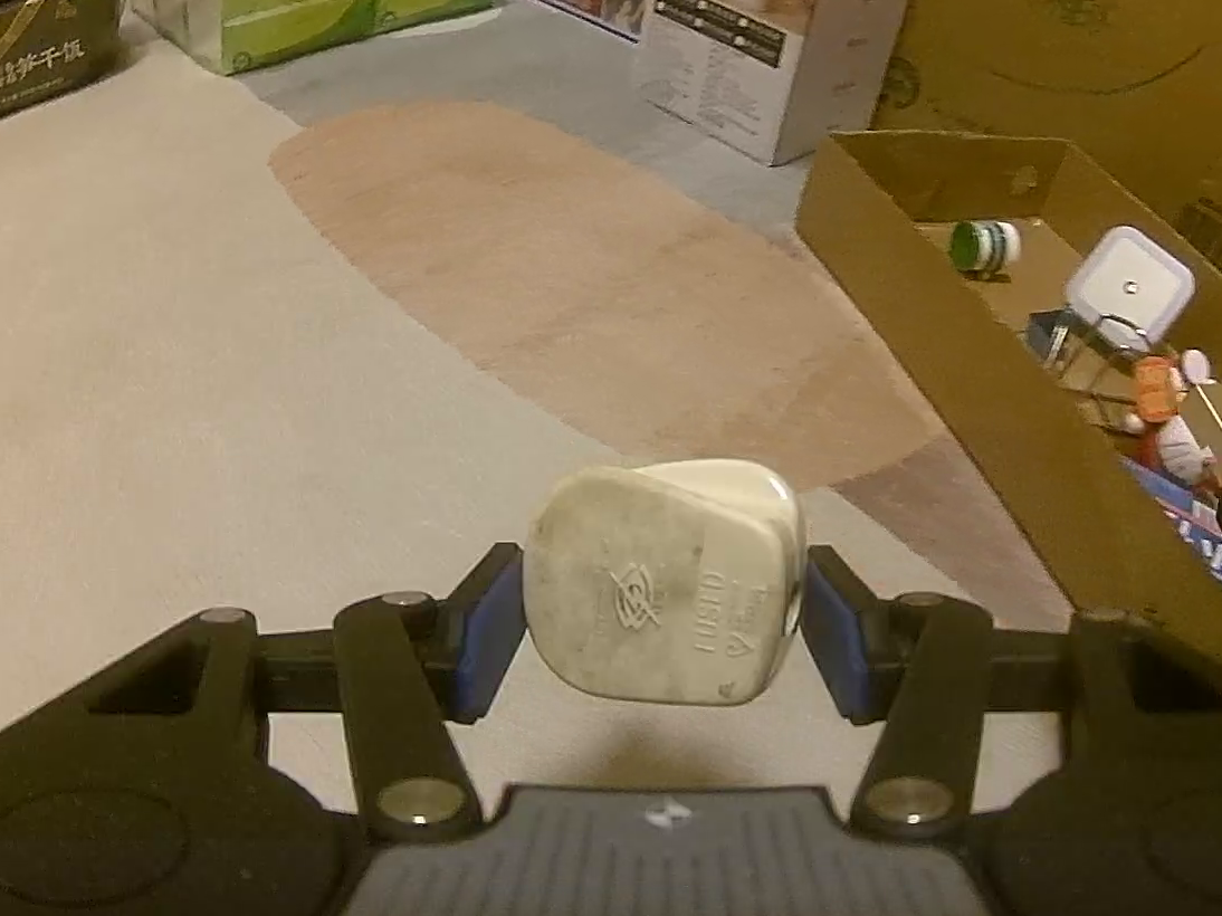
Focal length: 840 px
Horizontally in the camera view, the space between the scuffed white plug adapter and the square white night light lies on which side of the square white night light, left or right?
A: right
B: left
B
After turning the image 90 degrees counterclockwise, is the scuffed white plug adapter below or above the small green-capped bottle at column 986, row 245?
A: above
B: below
B
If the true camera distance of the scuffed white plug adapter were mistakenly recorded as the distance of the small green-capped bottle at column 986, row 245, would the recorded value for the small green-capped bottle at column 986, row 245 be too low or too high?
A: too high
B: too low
B
